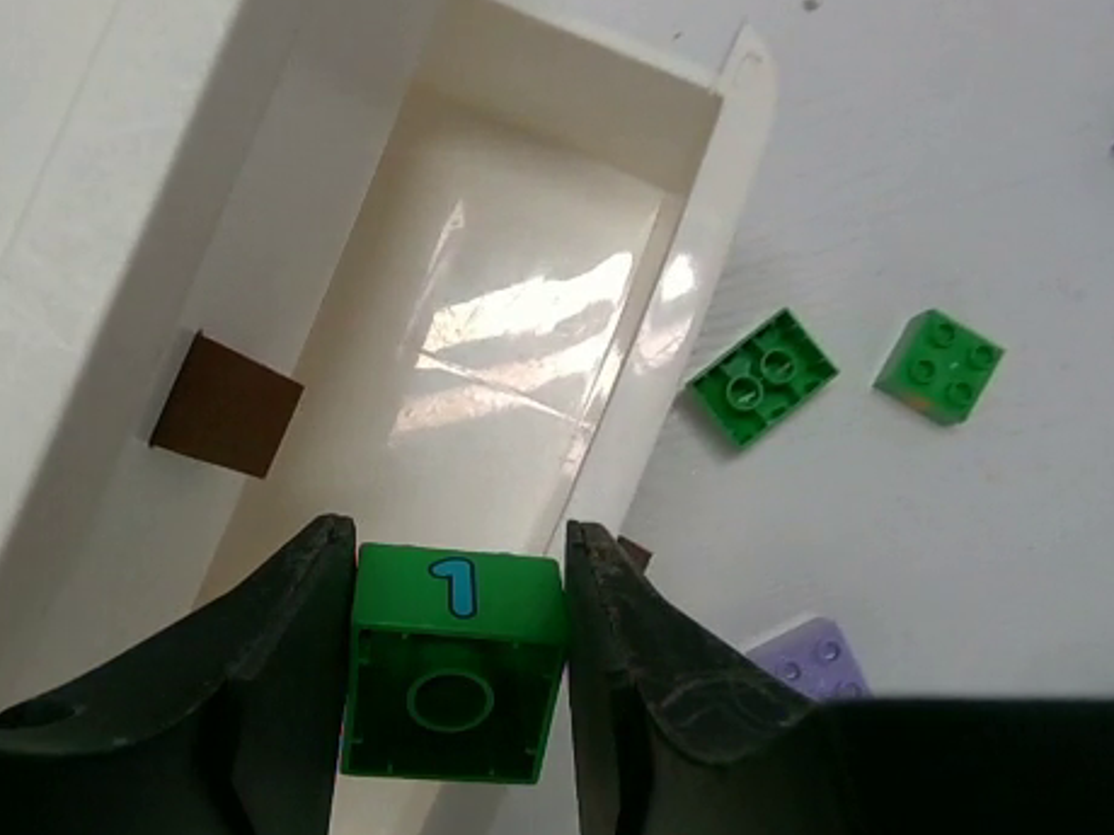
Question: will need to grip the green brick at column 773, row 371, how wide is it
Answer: 5 centimeters wide.

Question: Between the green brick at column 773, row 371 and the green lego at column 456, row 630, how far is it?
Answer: Close to 26 centimeters.

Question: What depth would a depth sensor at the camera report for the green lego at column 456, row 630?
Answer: Roughly 13 centimeters from the viewpoint.

